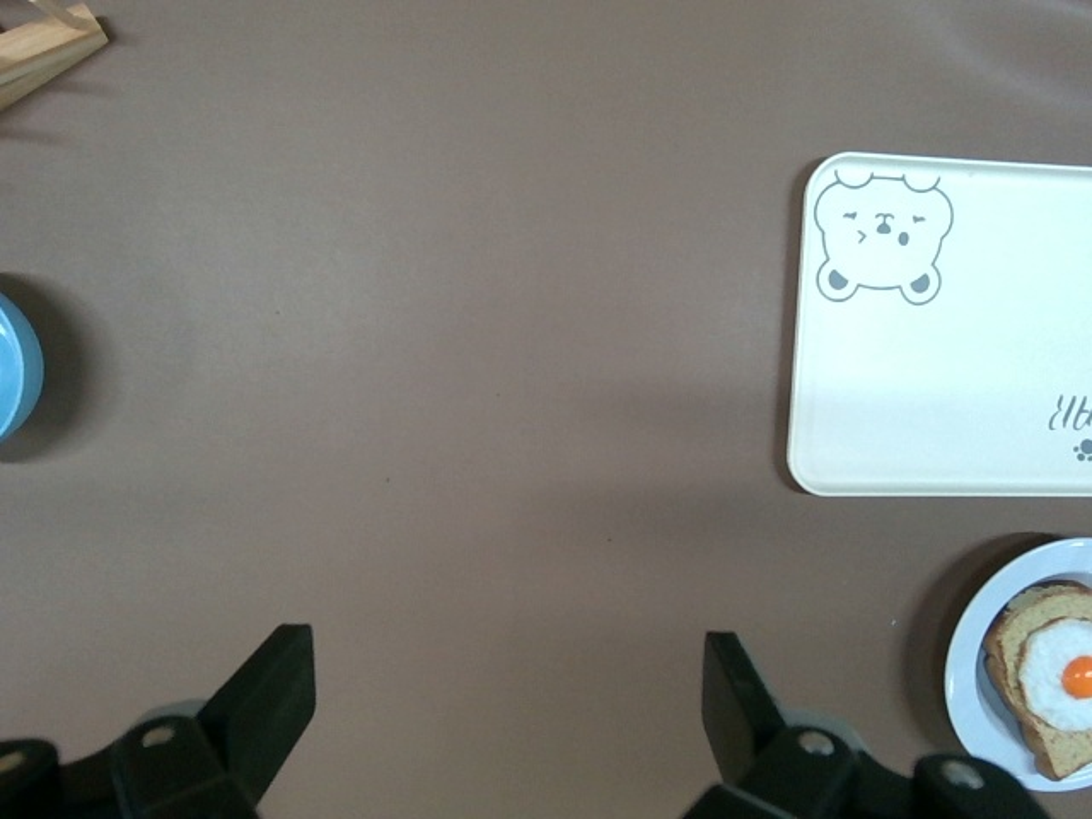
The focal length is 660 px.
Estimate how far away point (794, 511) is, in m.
0.54
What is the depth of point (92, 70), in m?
0.46
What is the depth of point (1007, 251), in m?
0.53
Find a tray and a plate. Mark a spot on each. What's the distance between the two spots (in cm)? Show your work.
Tray: pixel (942, 365), depth ~ 53.4 cm
Plate: pixel (983, 724), depth ~ 54.2 cm
Difference in the image plane ~ 29.8 cm
Depth difference = 54.2 - 53.4 = 0.8 cm
Straight-line distance = sqrt(difference in the image plane**2 + depth difference**2) = sqrt(29.8**2 + 0.8**2) = 29.8 cm
